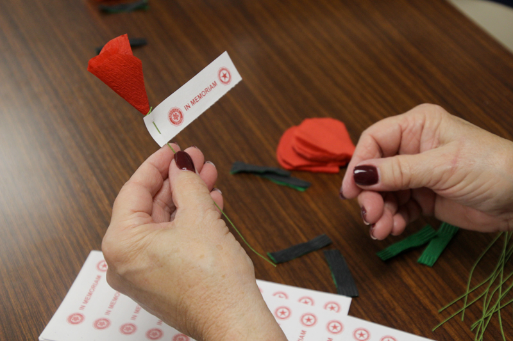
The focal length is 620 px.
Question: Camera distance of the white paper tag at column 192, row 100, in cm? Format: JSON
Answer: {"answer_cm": 40.3}

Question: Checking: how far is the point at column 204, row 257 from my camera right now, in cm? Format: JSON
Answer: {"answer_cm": 35.8}

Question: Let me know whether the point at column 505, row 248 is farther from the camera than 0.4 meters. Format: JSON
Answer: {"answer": true}

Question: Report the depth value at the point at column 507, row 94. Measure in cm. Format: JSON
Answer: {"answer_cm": 58.3}

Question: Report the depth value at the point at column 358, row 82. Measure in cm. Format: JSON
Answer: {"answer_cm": 59.0}

